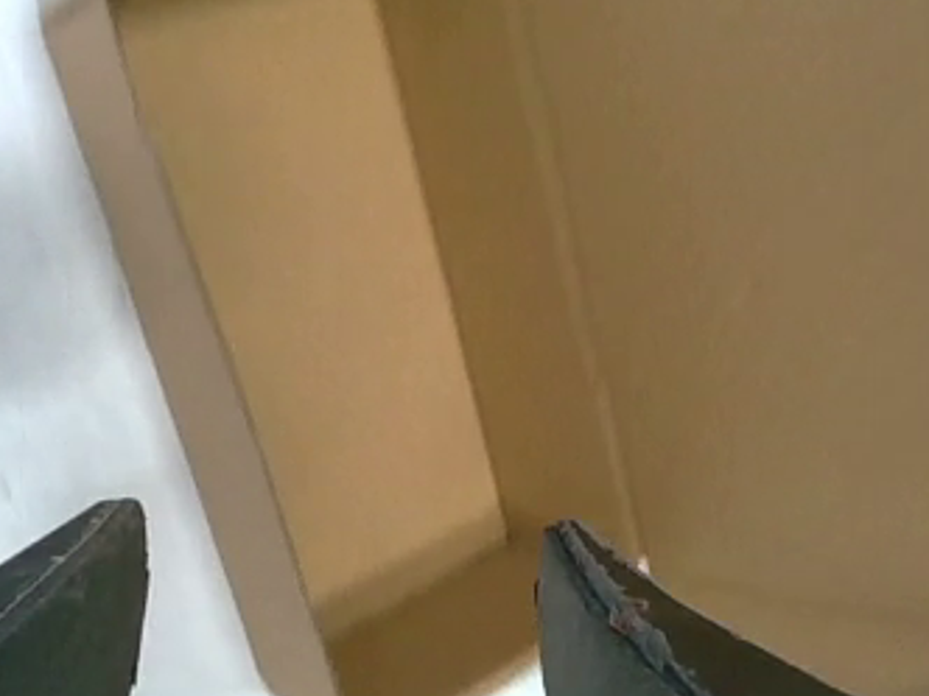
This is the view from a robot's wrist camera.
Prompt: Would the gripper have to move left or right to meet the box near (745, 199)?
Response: right

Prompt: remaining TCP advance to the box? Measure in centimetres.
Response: 9.5

